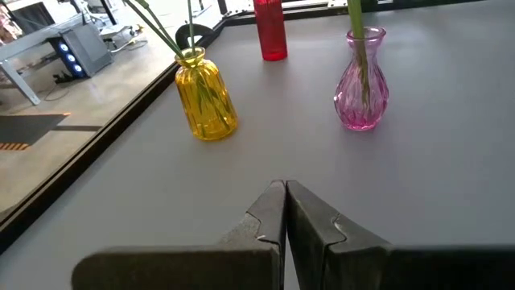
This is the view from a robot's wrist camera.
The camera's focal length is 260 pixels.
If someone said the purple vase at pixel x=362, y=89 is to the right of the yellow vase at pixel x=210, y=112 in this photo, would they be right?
yes
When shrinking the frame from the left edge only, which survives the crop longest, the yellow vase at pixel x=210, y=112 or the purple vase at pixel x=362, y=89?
the purple vase
